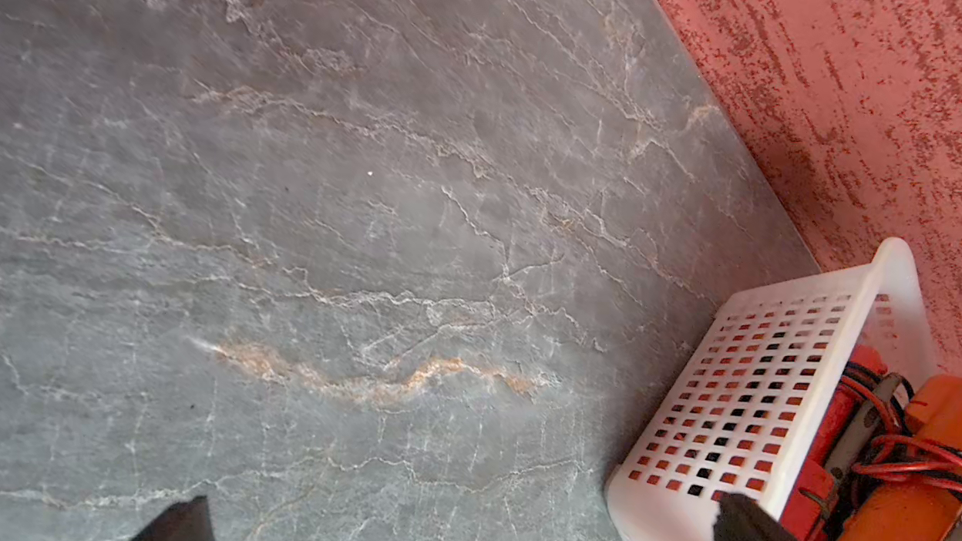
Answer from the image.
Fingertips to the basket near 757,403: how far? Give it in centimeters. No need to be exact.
25 centimeters
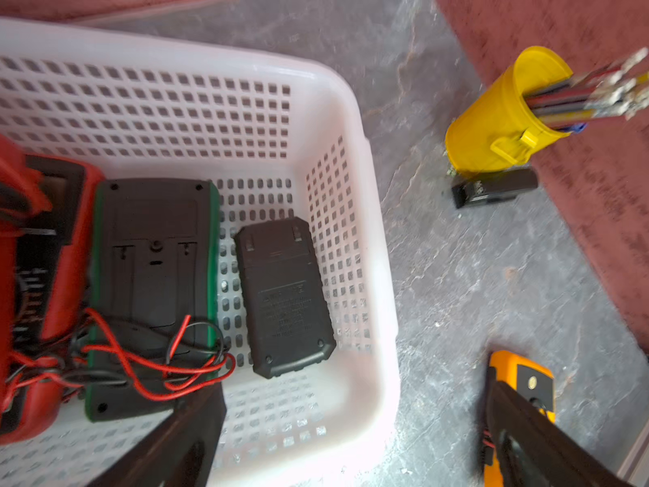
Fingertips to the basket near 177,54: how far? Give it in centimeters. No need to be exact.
23 centimeters
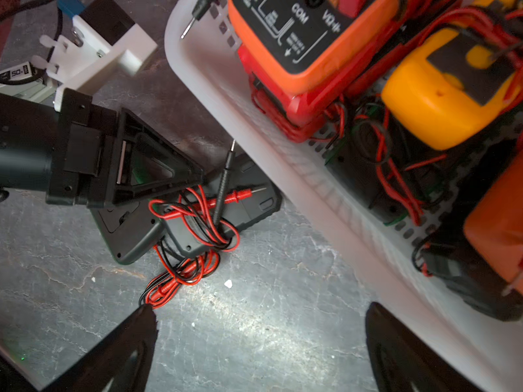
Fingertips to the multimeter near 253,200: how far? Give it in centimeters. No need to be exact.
13 centimeters
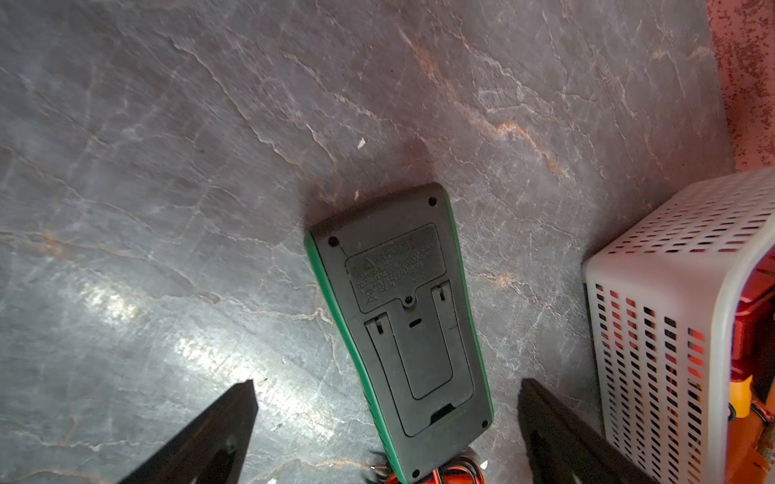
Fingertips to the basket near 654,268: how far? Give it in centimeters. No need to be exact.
23 centimeters
